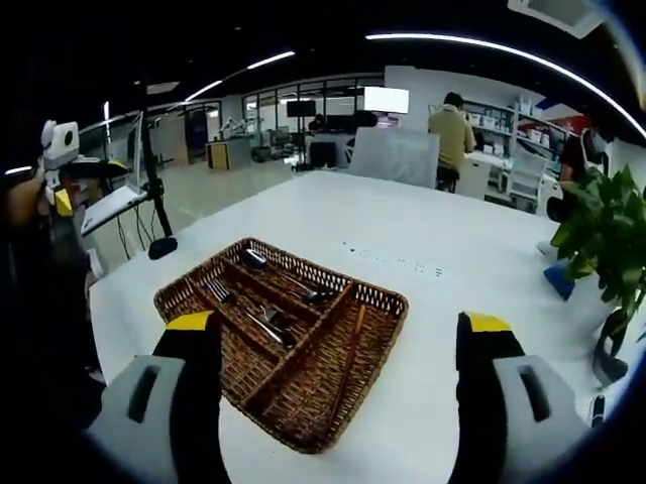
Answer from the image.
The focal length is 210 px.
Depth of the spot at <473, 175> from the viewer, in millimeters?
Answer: 2132
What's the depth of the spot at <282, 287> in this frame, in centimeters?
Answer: 36.5
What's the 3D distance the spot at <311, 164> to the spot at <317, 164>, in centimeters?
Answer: 13.2
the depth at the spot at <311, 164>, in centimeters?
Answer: 449.3
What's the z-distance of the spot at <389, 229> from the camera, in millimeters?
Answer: 567
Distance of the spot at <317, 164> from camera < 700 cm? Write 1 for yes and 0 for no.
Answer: 1
